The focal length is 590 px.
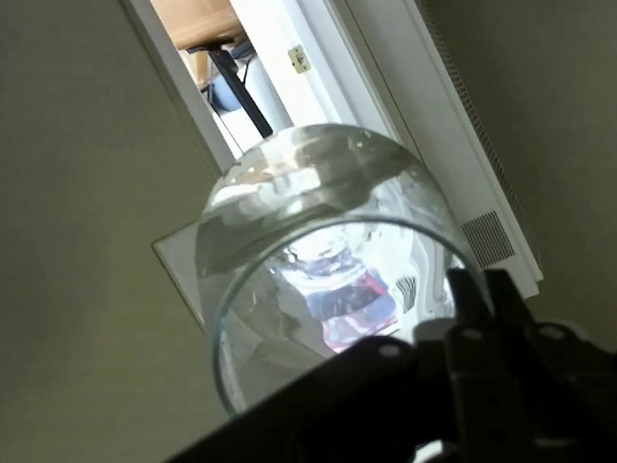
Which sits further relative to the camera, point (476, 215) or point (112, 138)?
point (476, 215)

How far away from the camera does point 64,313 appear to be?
0.354 meters

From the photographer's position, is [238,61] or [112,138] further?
[238,61]

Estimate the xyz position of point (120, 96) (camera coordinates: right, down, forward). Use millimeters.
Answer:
(-130, -94, 432)

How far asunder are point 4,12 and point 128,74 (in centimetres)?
8.2

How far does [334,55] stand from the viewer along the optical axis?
115.4cm

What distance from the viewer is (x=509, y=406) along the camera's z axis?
0.092m

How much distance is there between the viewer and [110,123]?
0.419 meters

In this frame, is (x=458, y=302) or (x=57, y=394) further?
(x=57, y=394)

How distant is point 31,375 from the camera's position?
330 millimetres

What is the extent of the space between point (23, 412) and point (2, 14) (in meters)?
0.241

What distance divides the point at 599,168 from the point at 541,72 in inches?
13.09

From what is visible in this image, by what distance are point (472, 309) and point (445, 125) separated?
114.1cm

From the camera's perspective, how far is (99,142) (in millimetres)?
407

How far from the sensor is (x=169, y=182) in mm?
441

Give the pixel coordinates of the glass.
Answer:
(329, 171)

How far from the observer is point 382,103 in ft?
3.862

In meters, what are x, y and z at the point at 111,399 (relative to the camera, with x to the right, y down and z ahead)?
(-0.113, 0.097, 0.359)
